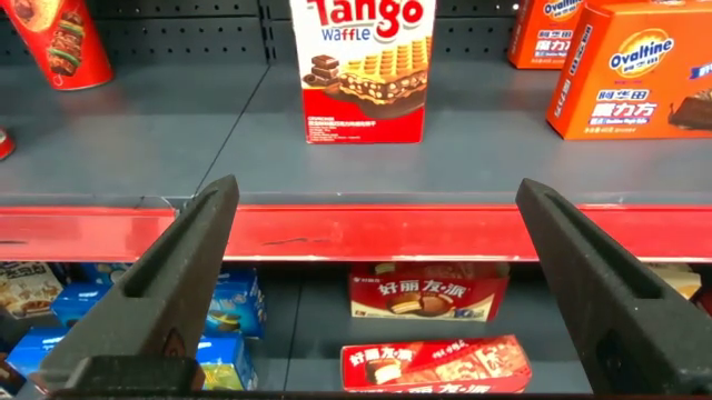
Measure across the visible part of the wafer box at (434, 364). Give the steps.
Real size ≈ 24.7 cm
Edges: (342, 364), (528, 364)
Size in pixels = 528 - 342 = 186 px
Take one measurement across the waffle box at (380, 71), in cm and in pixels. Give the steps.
Real size ≈ 9.7 cm
Edges: (299, 71), (427, 71)
Size in pixels = 427 - 299 = 128 px
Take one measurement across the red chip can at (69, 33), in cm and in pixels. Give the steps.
Real size ≈ 7.3 cm
Edges: (30, 51), (94, 23)
Size in pixels = √((94 - 30)² + (51 - 23)²) = 70 px
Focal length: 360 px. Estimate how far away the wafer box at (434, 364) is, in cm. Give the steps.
Distance = focal length × real size / size in pixels = 360 × 24.7 / 186 = 47.8 cm
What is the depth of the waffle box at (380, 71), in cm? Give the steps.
Distance = focal length × real size / size in pixels = 360 × 9.7 / 128 = 27.3 cm
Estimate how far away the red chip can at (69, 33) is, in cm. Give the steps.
Distance = focal length × real size / size in pixels = 360 × 7.3 / 70 = 37.5 cm
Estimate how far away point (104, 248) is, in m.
0.264
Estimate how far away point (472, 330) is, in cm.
63.3
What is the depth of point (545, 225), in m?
0.105
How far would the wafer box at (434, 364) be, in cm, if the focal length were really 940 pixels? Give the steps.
Distance = focal length × real size / size in pixels = 940 × 24.7 / 186 = 124.8 cm
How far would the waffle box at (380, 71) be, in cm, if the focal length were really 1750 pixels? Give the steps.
Distance = focal length × real size / size in pixels = 1750 × 9.7 / 128 = 132.6 cm
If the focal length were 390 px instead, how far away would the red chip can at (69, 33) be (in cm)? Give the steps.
Distance = focal length × real size / size in pixels = 390 × 7.3 / 70 = 40.7 cm
